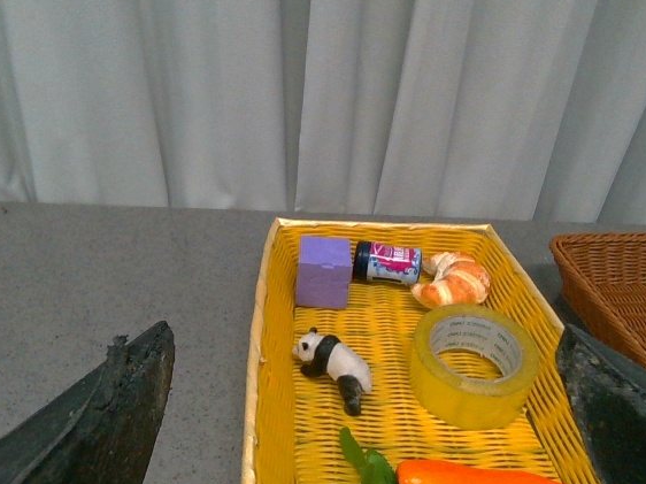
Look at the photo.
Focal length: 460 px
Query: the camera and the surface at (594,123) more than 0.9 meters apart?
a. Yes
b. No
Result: b.
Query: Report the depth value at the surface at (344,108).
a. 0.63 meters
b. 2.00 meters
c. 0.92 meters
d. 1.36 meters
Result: a.
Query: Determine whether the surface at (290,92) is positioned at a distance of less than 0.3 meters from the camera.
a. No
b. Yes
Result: a.
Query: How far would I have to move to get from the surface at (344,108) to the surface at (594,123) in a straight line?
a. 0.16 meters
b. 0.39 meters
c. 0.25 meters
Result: b.
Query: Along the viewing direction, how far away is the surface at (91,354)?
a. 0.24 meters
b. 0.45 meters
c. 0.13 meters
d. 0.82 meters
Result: b.
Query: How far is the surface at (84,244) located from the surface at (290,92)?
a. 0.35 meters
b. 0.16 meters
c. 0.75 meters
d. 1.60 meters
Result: a.
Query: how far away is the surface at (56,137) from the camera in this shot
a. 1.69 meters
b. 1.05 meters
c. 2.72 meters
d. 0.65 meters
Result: d.
